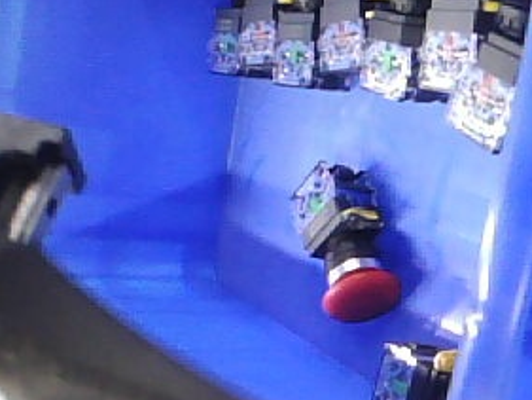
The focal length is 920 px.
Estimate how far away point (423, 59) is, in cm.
41.6
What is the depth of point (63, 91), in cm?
54.2
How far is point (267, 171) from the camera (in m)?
0.56
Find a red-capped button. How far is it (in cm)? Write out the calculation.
Pixel: (364, 294)
Edges: (325, 307), (398, 282)
Span in the image = sqrt((398 - 325)^2 + (307 - 282)^2) = 77 px
Physical span: about 3.8 cm
Depth = focal length * physical span / span in the image = 920 * 3.8 / 77 = 45.4 cm
